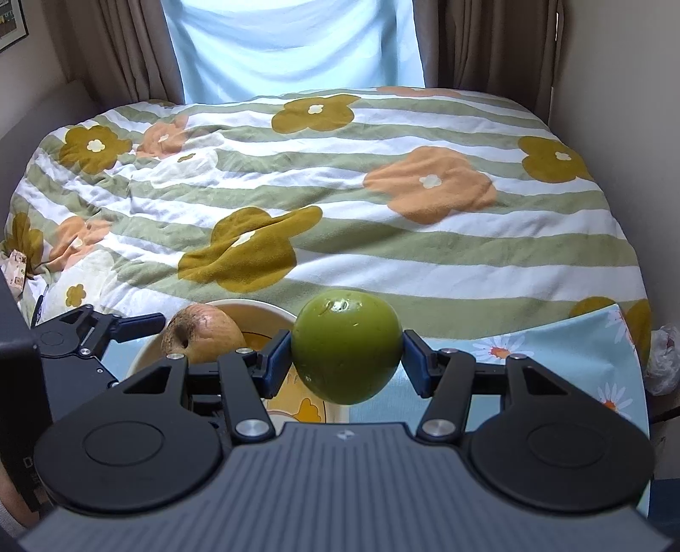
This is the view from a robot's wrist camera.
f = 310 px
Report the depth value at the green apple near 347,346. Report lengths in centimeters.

11.5 cm.

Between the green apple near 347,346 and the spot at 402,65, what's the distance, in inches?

54.9 in.

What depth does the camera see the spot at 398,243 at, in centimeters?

55.9 cm.

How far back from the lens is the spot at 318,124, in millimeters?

847 mm.

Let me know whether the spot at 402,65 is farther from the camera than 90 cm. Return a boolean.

True

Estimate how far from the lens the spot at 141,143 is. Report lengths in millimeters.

961 mm.

